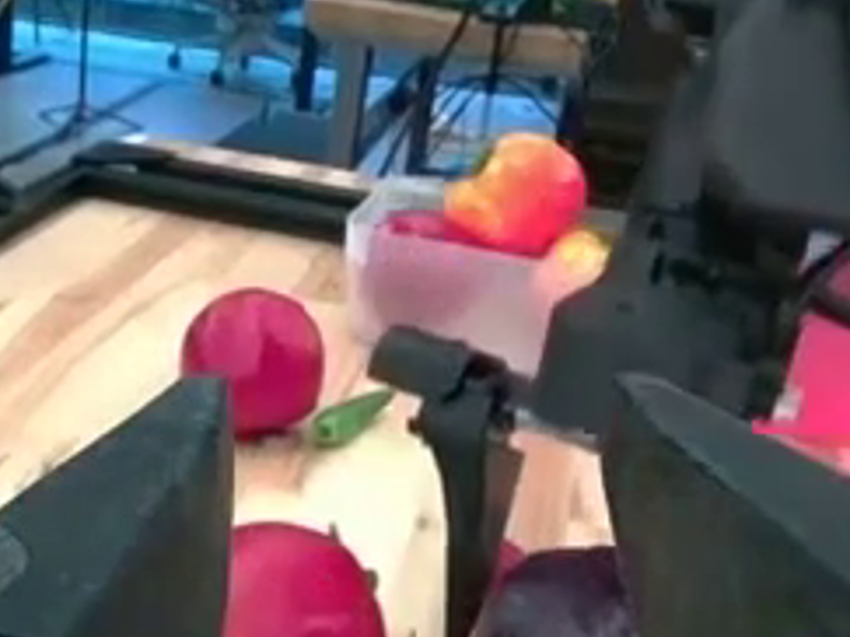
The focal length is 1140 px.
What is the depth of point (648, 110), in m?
0.69
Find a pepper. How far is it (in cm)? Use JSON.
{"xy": [519, 204], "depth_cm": 63.2}
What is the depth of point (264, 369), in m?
0.49
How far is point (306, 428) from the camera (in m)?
0.53
